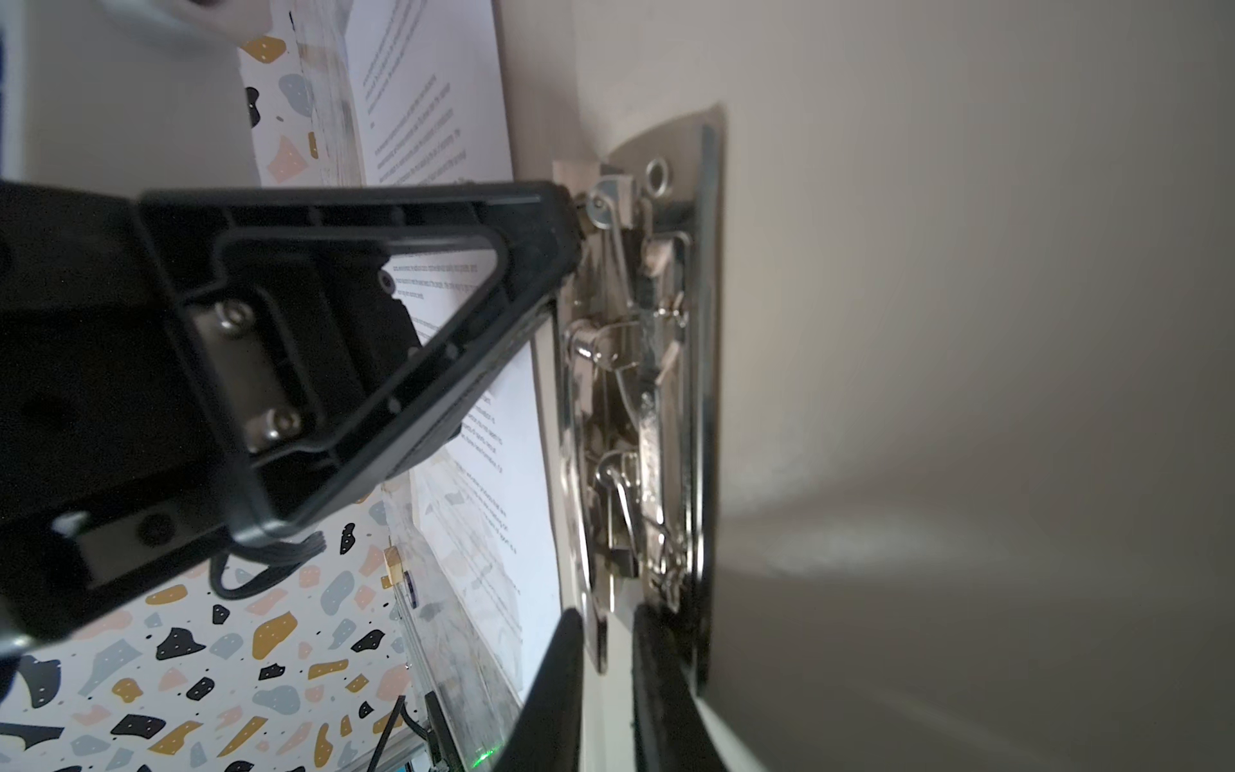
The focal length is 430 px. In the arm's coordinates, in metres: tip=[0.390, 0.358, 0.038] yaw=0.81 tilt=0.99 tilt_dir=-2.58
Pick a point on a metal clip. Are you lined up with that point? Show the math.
Metal clip: at (641, 374)
Spot straight below the gripper: (608, 627)
Gap right in the picture ≈ 0.005 m
Gap up in the picture ≈ 0.054 m
Picture right, in the arm's axes = (cos(yaw), sin(yaw)) = (cos(0.81), sin(0.81)) = (0.689, 0.724)
Picture up, in the arm's axes = (-sin(yaw), cos(yaw)) = (-0.724, 0.689)
Move = gap right × picture right + gap up × picture up = 0.005 × (0.689, 0.724) + 0.054 × (-0.724, 0.689) = (-0.036, 0.041) m
Goal = tip + move = (0.390, 0.358) + (-0.036, 0.041) = (0.354, 0.399) m
Length of the move = √((-0.036)² + 0.041²) = 0.055 m
Lined up (within 0.02 m)? 0.055 ≥ 0.02, so no
